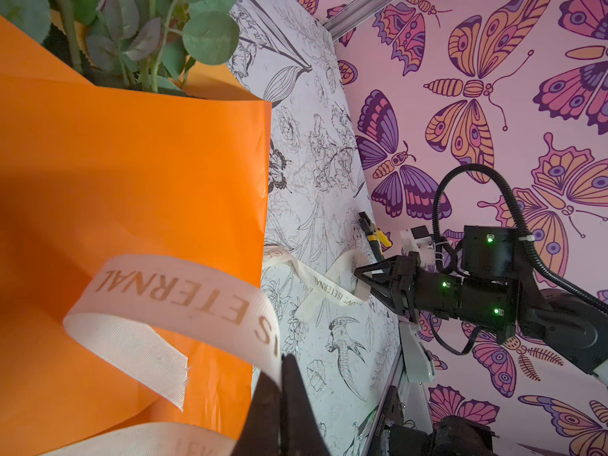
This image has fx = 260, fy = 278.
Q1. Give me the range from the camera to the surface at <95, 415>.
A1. 122 millimetres

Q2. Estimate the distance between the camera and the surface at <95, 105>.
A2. 122 millimetres

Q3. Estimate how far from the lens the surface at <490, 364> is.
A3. 642 millimetres

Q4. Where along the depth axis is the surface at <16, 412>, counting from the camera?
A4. 97 millimetres

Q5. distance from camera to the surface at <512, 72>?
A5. 522 millimetres

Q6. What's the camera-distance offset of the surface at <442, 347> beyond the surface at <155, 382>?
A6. 536 millimetres

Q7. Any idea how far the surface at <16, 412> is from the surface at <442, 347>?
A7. 775 millimetres

